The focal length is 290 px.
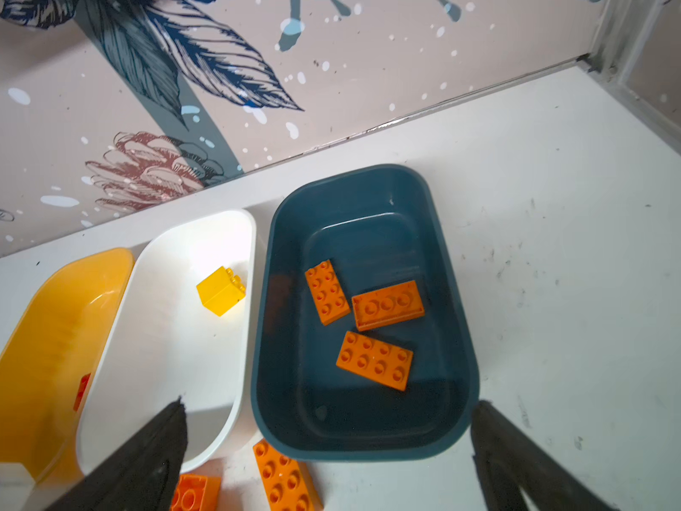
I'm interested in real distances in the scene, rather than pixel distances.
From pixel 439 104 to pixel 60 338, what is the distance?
0.634 metres

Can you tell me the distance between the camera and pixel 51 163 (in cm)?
47.0

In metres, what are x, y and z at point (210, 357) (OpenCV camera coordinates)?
(-0.146, 0.106, 0.313)

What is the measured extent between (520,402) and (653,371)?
0.092 metres

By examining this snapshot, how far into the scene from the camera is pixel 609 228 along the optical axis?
275mm

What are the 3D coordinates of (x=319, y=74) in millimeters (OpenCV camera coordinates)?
(-32, -246, 415)

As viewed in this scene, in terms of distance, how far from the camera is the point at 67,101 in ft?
1.318

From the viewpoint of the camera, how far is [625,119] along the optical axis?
0.331 m

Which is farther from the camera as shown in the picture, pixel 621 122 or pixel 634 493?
pixel 621 122

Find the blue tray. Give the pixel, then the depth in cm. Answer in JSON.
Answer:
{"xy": [364, 451], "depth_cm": 18.0}

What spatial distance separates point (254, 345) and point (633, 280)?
322mm

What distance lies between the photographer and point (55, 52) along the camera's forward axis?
0.358 metres

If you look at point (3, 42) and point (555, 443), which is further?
point (3, 42)

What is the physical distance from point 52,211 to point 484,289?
767 millimetres

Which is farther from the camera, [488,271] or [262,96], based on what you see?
[262,96]

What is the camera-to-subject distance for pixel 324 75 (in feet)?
1.363

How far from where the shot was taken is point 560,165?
32.4cm

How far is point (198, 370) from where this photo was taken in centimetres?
31.0
